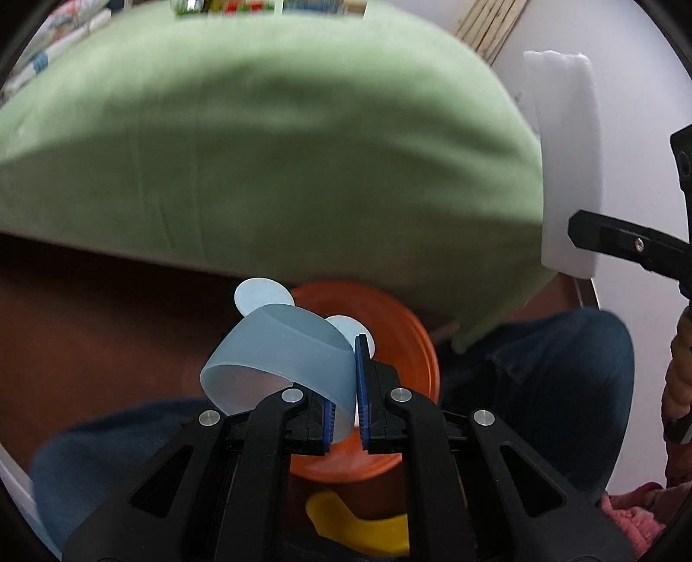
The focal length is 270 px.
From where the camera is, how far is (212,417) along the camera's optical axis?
0.207 ft

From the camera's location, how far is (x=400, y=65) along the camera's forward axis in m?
0.142

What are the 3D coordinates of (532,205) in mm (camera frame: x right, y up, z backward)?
(171, 70, -196)

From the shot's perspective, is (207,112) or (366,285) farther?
(366,285)

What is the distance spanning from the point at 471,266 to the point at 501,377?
0.171 m

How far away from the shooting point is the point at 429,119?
0.159 m

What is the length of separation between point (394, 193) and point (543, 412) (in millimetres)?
279

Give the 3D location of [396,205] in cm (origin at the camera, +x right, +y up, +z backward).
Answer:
(4.1, 6.4, -21.6)

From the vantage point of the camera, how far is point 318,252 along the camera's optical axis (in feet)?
0.908

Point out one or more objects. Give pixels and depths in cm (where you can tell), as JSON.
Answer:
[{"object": "orange bin", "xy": [411, 346], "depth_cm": 34.1}, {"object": "foam", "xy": [567, 164]}]

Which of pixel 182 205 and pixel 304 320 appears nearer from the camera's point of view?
pixel 304 320

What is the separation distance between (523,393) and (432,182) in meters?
0.269

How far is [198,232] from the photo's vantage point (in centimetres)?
25.1

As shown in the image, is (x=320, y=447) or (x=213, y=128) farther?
(x=213, y=128)

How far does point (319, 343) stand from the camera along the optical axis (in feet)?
0.327

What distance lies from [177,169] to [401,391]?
23.0cm

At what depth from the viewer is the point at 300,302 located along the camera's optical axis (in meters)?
0.322

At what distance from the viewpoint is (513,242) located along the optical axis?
22.9cm
